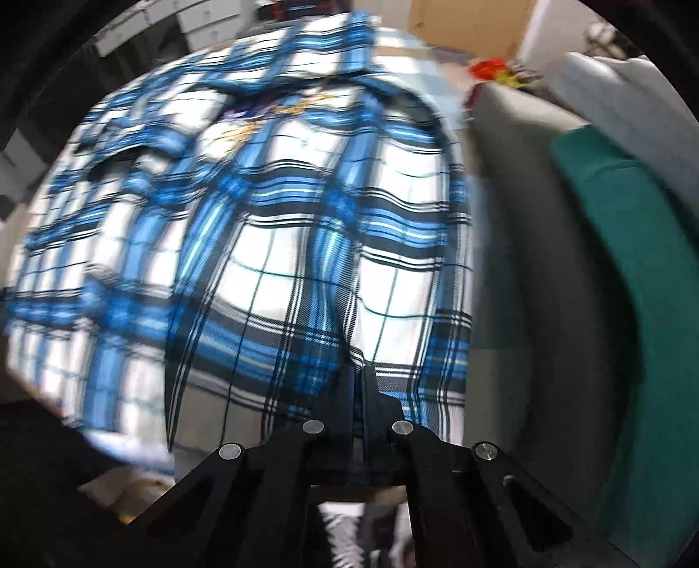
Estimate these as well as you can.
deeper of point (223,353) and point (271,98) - point (271,98)
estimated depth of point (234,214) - 13.9cm
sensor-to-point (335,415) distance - 8.5cm
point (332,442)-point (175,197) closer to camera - point (332,442)
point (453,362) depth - 11.7cm
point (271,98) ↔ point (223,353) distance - 23.0cm
